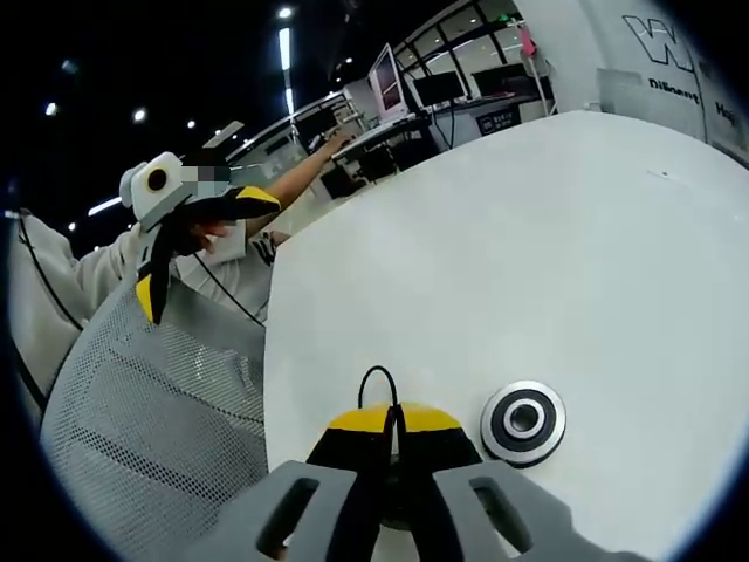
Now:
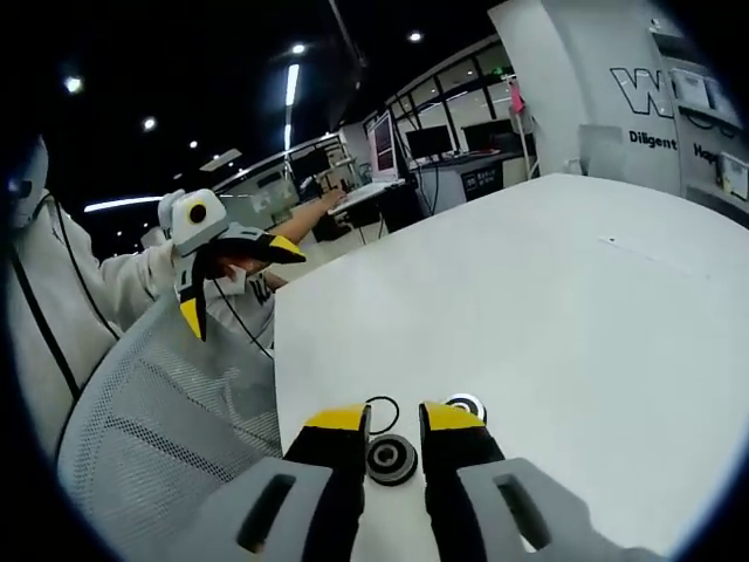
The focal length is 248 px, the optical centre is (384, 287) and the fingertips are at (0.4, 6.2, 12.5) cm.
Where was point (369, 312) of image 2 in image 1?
[377, 256]
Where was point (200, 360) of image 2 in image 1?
[183, 341]
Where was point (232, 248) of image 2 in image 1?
[201, 213]
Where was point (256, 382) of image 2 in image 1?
[250, 358]
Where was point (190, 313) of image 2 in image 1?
[143, 292]
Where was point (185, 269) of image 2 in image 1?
[147, 245]
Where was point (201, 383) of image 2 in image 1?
[187, 369]
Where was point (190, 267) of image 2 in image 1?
[152, 242]
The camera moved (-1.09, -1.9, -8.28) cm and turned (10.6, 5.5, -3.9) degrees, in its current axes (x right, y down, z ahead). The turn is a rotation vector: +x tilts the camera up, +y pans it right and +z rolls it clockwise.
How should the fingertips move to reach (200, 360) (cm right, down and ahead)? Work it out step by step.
In image 1: (183, 341)
Lens distortion: too large to triangulate
Estimated depth ~ 23.8 cm
Right of the camera ~ -23.1 cm
Down from the camera ~ 9.1 cm
Offset = (right, down, depth) - fingertips = (-23.1, 9.1, 23.8) - (0.4, 6.2, 12.5) = (-23.5, 2.9, 11.3) cm
Would the fingertips close on that exact spot? no
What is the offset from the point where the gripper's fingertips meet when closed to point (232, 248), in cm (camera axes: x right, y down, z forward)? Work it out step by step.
In image 1: (201, 213)
Lens distortion: too large to triangulate
Estimated depth ~ 26.8 cm
Right of the camera ~ -19.3 cm
Down from the camera ~ -4.9 cm
Offset = (right, down, depth) - fingertips = (-19.3, -4.9, 26.8) - (0.4, 6.2, 12.5) = (-19.7, -11.1, 14.3) cm
Would the fingertips close on that exact spot? no
